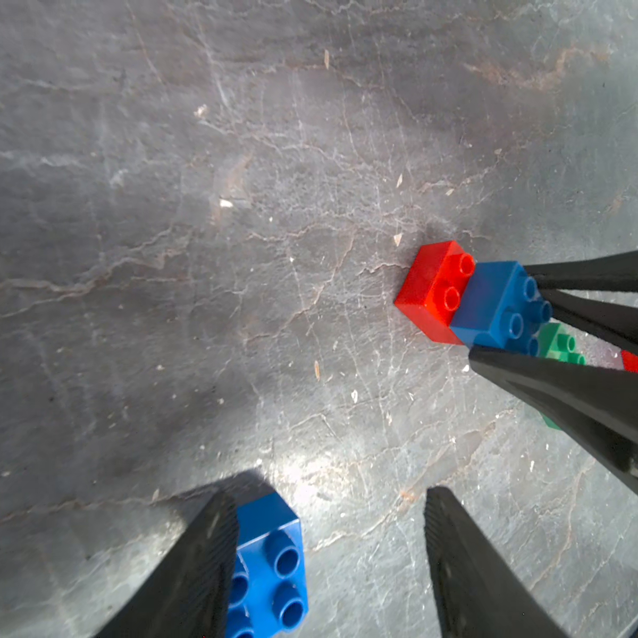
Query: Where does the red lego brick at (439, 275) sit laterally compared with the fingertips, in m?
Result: Right: 0.047 metres
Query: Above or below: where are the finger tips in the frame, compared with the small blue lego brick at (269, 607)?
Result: Above
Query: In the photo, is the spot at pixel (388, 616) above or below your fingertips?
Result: Below
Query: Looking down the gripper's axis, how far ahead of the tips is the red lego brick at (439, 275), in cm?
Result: 7.7 centimetres
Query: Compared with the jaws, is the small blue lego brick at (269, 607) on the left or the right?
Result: Left
